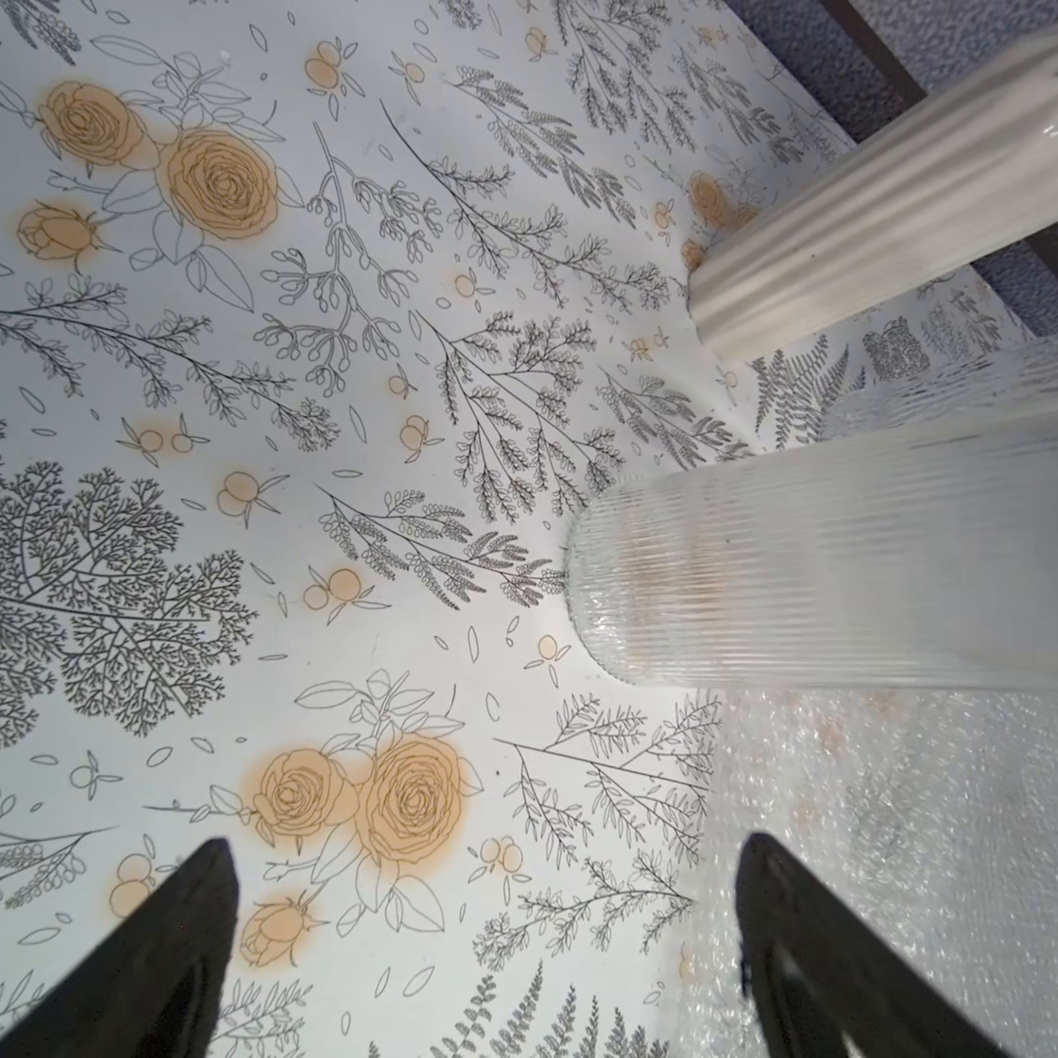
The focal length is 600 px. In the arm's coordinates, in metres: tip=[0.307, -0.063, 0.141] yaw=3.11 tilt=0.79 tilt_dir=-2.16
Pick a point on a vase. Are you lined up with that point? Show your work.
Vase: at (1009, 148)
Spot straight below the gripper: (309, 747)
Gap right in the image ≈ 0.181 m
Gap up in the image ≈ 0.178 m
Image right, in the arm's axes = (cos(yaw), sin(yaw)) = (cos(3.11), sin(3.11)) = (-1.000, 0.032)
Image up, in the arm's axes = (-sin(yaw), cos(yaw)) = (-0.032, -1.000)
Move = gap right × image right + gap up × image up = 0.181 × (-1.000, 0.032) + 0.178 × (-0.032, -1.000) = (-0.187, -0.172) m
Goal = tip + move = (0.307, -0.063) + (-0.187, -0.172) = (0.120, -0.235) m
Length of the move = √((-0.187)² + (-0.172)²) = 0.254 m
Lined up (within 0.02 m)? 0.254 ≥ 0.02, so no
